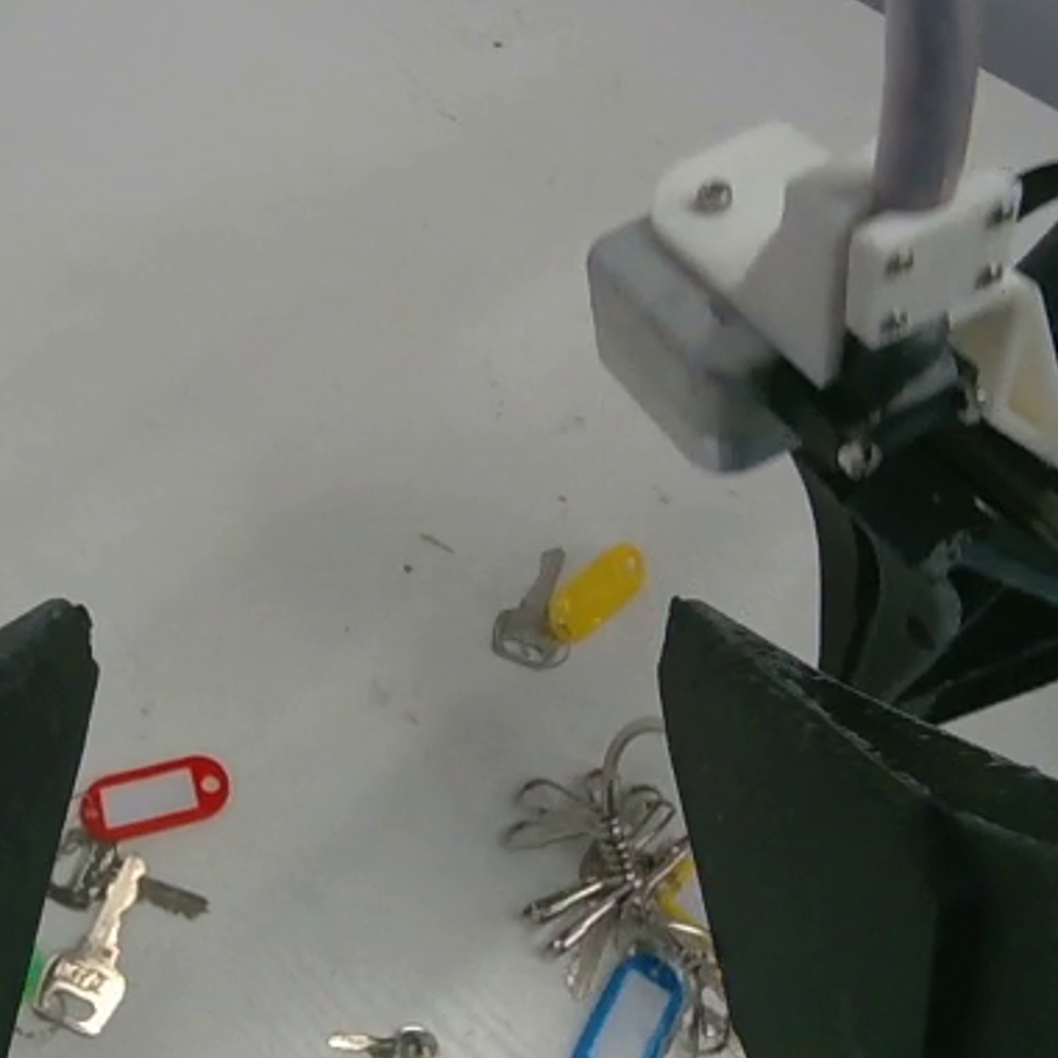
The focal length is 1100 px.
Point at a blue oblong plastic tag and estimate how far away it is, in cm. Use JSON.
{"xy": [636, 1014], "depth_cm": 33.5}
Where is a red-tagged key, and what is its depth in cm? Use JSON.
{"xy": [176, 792], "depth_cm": 36.1}
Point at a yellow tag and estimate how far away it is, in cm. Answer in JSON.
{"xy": [597, 591], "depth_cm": 40.9}
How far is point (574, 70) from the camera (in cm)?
61.0
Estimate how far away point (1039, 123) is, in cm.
62.3
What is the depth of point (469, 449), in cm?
45.4
